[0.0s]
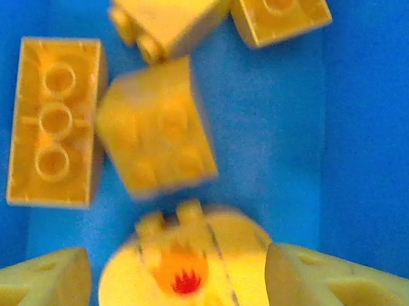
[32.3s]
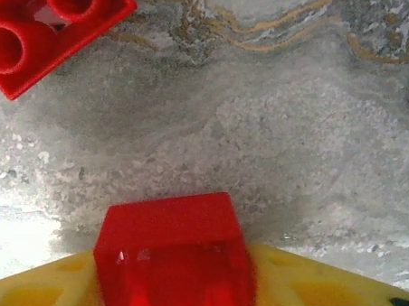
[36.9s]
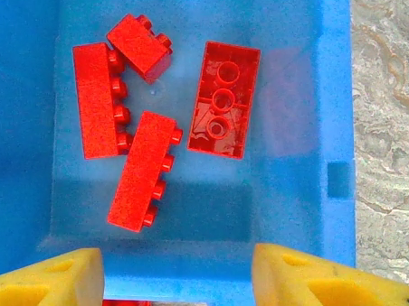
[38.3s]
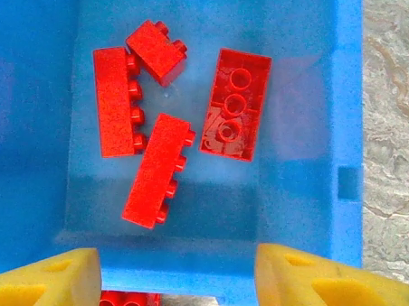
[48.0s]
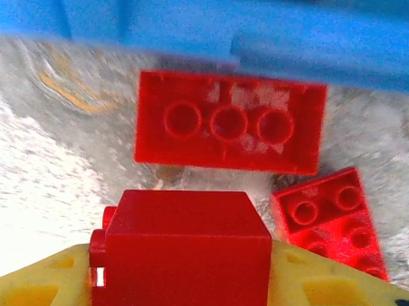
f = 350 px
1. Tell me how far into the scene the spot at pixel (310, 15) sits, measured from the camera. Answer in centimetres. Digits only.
8.5
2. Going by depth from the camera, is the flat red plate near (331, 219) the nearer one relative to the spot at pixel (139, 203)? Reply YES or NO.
NO.
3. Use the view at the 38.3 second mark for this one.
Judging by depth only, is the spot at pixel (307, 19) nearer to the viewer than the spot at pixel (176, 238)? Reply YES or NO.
YES.
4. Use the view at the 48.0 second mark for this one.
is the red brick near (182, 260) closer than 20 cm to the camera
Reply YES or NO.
YES.
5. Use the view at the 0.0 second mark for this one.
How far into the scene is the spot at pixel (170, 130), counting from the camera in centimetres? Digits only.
12.1
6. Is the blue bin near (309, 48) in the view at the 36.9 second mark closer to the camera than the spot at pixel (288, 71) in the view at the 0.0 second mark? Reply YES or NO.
YES.
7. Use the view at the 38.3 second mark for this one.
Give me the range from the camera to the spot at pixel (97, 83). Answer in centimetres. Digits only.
20.0
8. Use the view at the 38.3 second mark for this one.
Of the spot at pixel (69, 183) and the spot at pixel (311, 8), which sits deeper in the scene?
spot at pixel (69, 183)
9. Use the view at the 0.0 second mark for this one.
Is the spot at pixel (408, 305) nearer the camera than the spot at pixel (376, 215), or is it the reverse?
spot at pixel (408, 305)
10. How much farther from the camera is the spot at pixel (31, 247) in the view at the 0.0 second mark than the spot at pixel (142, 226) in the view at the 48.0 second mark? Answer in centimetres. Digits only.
6.7
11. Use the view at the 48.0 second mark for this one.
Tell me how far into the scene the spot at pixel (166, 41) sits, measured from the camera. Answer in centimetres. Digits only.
8.3
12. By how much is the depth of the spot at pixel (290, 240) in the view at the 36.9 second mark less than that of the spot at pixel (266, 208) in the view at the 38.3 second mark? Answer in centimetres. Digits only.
6.7
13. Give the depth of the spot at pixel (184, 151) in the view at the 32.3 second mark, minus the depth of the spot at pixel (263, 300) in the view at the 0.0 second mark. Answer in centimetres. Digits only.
-3.0
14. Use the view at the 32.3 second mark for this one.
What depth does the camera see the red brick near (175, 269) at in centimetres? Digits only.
7.8
